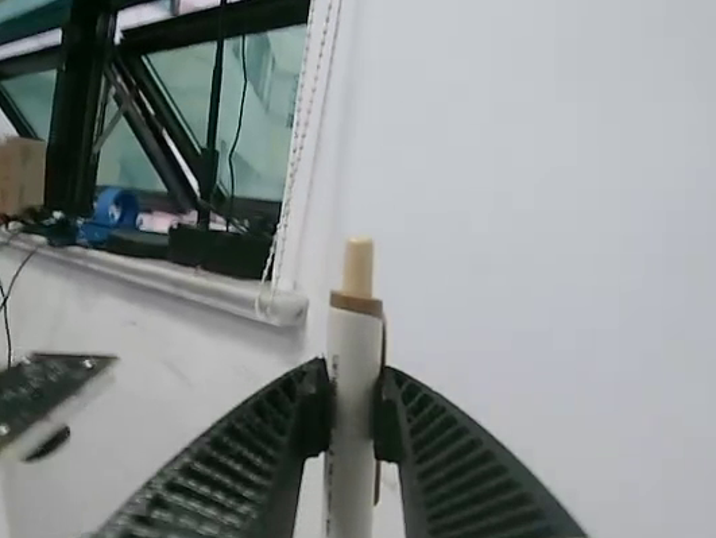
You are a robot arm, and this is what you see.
Which object has the greater depth, the point at (293,335) or the point at (658,103)?
Answer: I think the point at (293,335).
Which one is farther, camera-wise: the point at (441,310) or the point at (256,511)?
Answer: The point at (441,310) lies farther out.
what is distance of the point at (677,324) to the camera
No need to be exact.
Answer: 42 centimetres.
Measure how far the point at (316,82) and the point at (352,104) are from each other. No need to be exact.
Answer: approx 7 centimetres
What's the distance from my viewpoint to the point at (352,104)? No need to be exact.
Answer: It's 63 centimetres away.
Estimate how far from the lens the point at (316,82) is. No need to be exact.
Answer: 67 centimetres, roughly.
